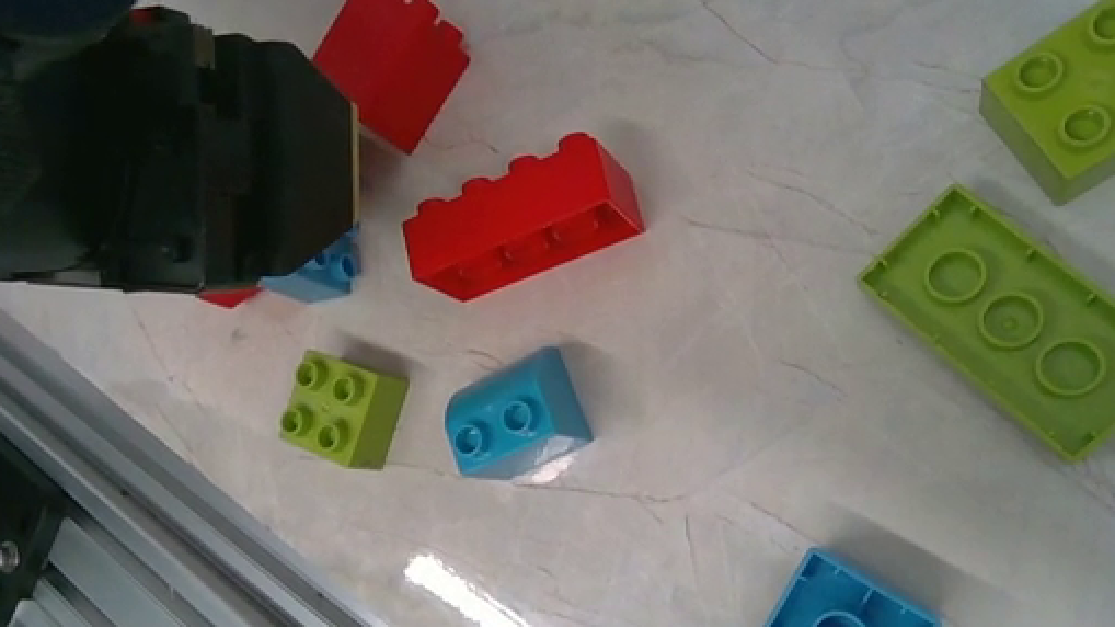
With the gripper opened to 25 millimetres, will the blue brick at pixel (511, 422) fit between the fingers? True or false?
false
Compute the depth of the small red plastic brick at pixel (564, 204) in camera coordinates.
The small red plastic brick at pixel (564, 204) sits about 233 millimetres away.
How far does the blue brick at pixel (511, 422) lie from the point of view of this shot?
Roughly 237 millimetres.
Sanity check: how long is the small red plastic brick at pixel (564, 204) really?
About 67 millimetres.
